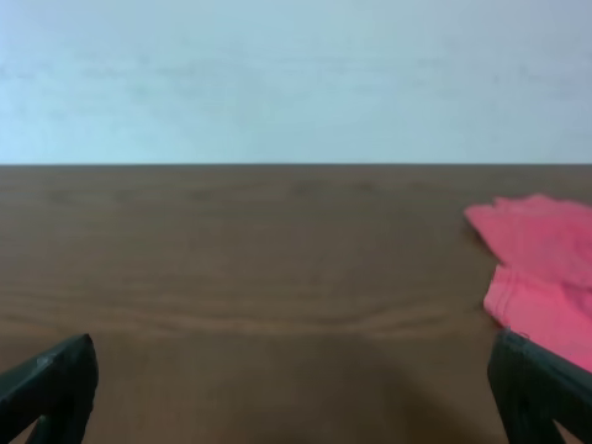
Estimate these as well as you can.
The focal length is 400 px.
In this image, which is closer: the spot at pixel (493,413) or the spot at pixel (32,211)? Answer in JSON. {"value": "spot at pixel (493,413)"}
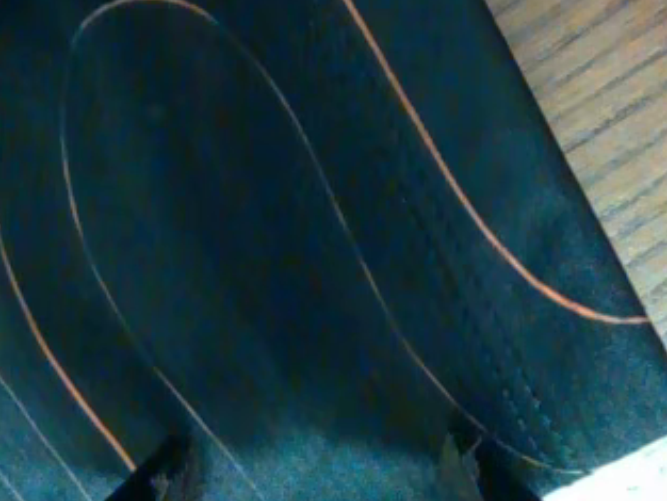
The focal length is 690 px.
In this image, which is closer: the spot at pixel (523,474) or the spot at pixel (192,26)? Answer in JSON. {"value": "spot at pixel (192,26)"}
